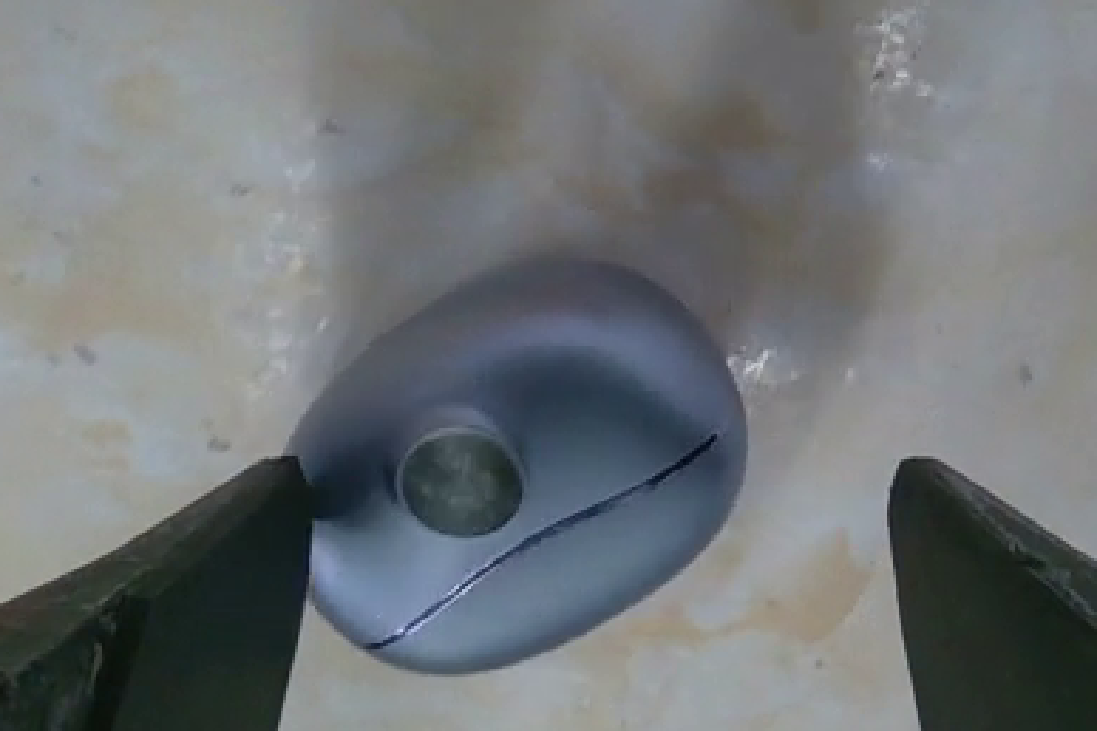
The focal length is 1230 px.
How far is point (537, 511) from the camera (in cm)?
13.8
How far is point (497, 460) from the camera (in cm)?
13.5
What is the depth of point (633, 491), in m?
0.141
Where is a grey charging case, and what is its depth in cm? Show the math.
Location: (520, 449)
Edge pixels: (423, 311), (600, 621)
Size in pixels = sqrt((600 - 423)^2 + (621 - 311)^2) = 357 px
Real size: about 4.3 cm
Depth = focal length * real size / size in pixels = 1230 * 4.3 / 357 = 14.8 cm
